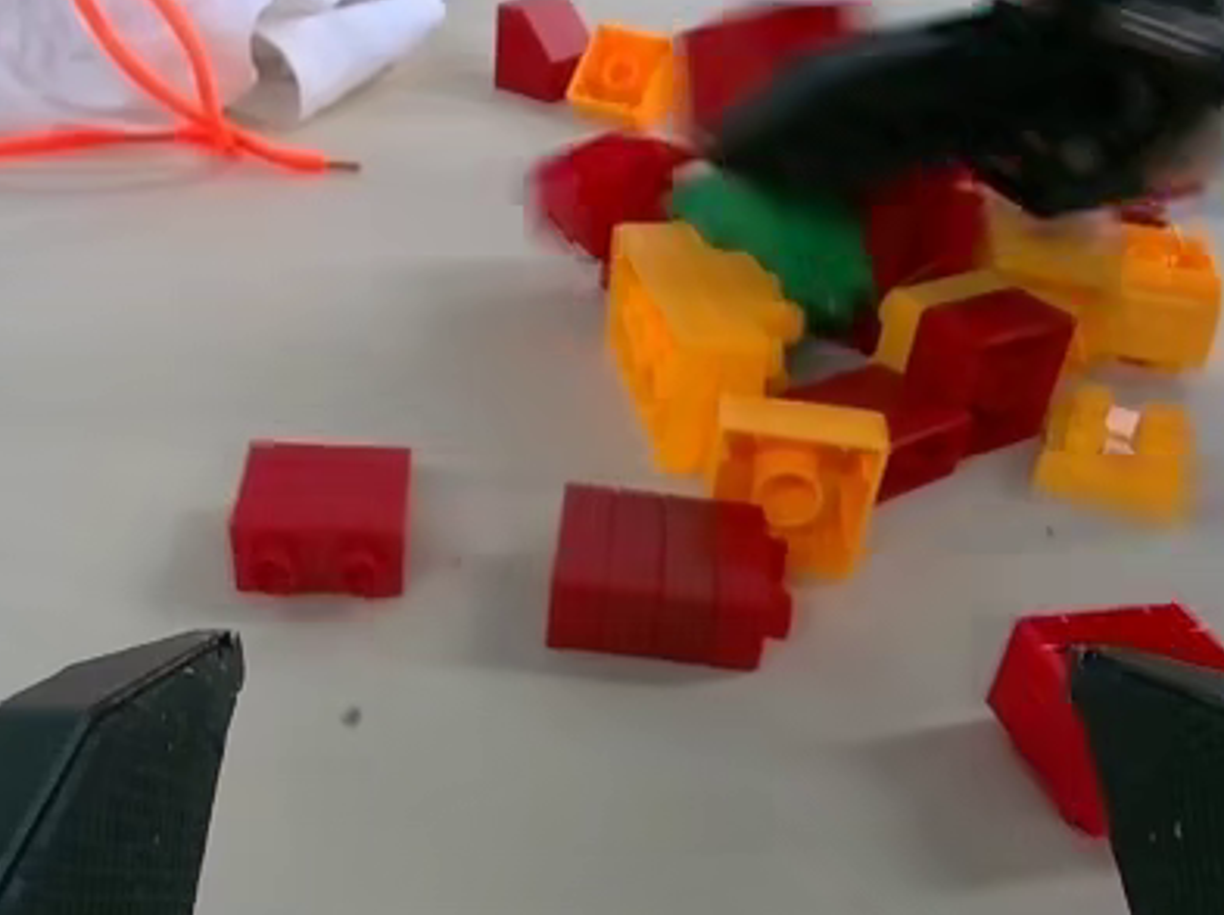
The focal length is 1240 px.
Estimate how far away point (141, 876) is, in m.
0.079
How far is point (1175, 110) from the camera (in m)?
0.258
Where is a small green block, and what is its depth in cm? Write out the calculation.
Position in the image: (805, 244)
Edge pixels: (703, 175), (871, 294)
Size in the image = sqrt((871 - 703)^2 + (294 - 175)^2) = 206 px
Physical size ≈ 4.9 cm
Distance = focal length * physical size / size in the image = 1240 * 4.9 / 206 = 29.5 cm
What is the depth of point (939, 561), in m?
0.260
